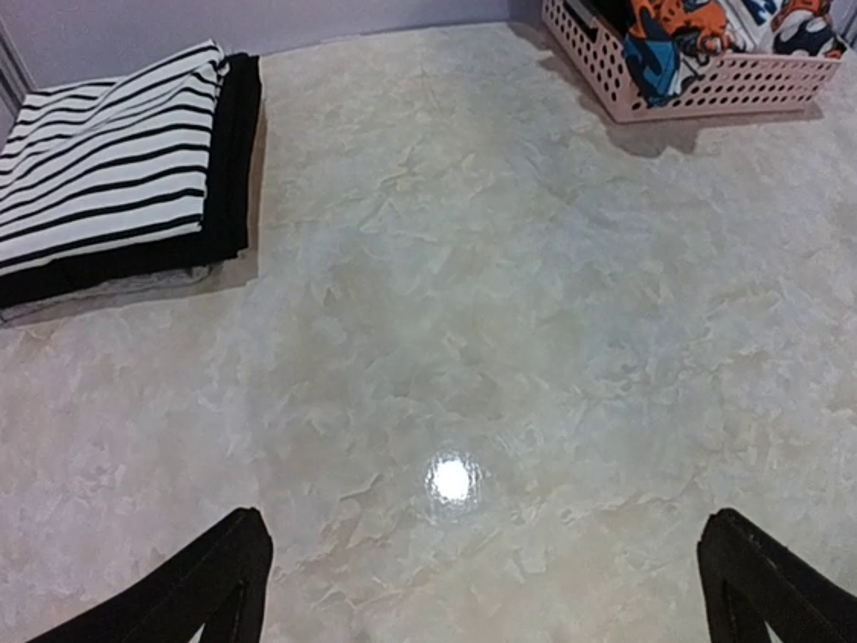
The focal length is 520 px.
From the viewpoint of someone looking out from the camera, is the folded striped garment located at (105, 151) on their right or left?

left

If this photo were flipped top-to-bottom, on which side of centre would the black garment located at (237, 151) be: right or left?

left

